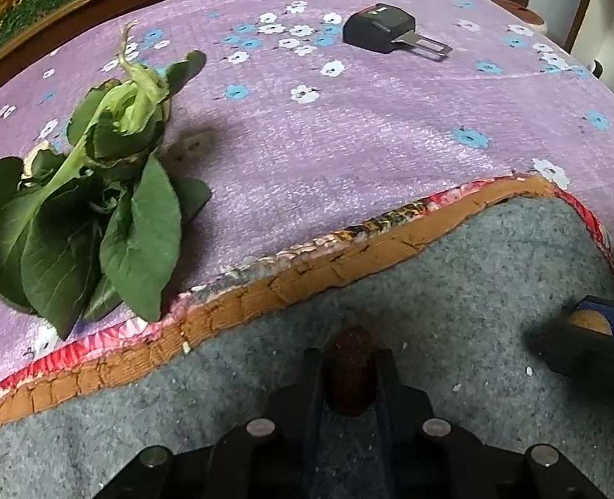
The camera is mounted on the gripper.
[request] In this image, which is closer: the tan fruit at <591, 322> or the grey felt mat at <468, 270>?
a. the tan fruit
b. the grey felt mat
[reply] a
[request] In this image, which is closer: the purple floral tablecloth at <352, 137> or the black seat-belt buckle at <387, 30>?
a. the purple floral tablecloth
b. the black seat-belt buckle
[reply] a
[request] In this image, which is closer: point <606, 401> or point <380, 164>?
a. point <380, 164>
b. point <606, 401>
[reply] b
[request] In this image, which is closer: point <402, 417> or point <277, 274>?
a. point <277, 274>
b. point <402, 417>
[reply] b
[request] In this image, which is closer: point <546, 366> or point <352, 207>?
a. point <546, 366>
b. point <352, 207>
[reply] a
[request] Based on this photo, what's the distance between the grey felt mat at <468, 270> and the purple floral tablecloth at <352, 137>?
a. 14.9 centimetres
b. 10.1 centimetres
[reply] b
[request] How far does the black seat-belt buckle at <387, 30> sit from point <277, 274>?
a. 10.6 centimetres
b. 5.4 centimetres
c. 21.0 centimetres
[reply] c
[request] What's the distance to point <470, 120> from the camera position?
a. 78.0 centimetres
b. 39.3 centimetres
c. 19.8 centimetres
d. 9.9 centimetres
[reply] c
